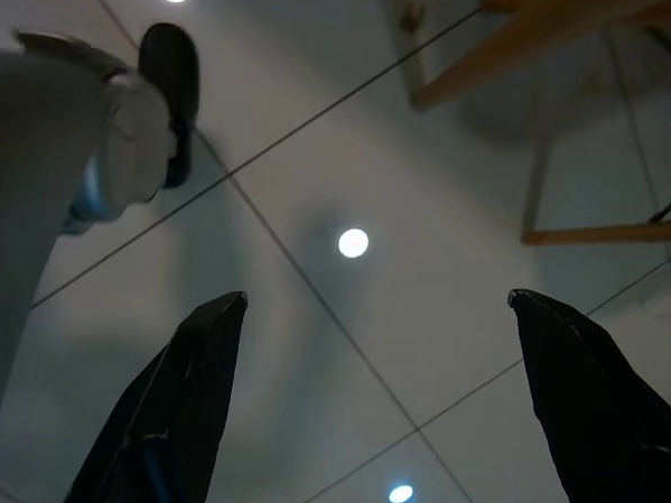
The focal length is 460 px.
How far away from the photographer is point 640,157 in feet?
2.904

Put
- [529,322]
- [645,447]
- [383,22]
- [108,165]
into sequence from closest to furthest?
[645,447]
[529,322]
[108,165]
[383,22]

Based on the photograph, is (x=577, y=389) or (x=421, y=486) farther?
(x=421, y=486)

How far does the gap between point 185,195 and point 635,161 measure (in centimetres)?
84.9

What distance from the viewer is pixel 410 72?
69.2 centimetres

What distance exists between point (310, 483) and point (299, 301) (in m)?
0.381

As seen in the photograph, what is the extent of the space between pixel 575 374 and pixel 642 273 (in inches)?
39.68

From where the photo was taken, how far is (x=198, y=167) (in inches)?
26.00

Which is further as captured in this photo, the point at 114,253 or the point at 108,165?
the point at 114,253

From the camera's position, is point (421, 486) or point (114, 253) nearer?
point (114, 253)

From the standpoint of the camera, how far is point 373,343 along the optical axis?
2.669 feet

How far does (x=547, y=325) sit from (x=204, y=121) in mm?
613

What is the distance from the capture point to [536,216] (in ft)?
2.793

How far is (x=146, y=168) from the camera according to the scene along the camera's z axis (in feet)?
1.038

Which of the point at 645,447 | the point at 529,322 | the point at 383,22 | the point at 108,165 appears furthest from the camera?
the point at 383,22

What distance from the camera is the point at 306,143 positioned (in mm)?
689

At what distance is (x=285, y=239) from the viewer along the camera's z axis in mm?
718

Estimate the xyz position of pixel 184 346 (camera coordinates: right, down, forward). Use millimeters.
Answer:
(-31, 19, 93)

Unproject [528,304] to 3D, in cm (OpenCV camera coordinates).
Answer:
(4.5, 1.2, 10.7)

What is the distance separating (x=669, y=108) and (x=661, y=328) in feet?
1.460

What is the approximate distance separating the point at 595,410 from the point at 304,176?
64.5cm

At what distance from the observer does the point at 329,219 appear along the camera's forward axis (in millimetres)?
724

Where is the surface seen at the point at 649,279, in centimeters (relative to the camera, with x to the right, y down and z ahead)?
(62.4, 5.6, 89.4)
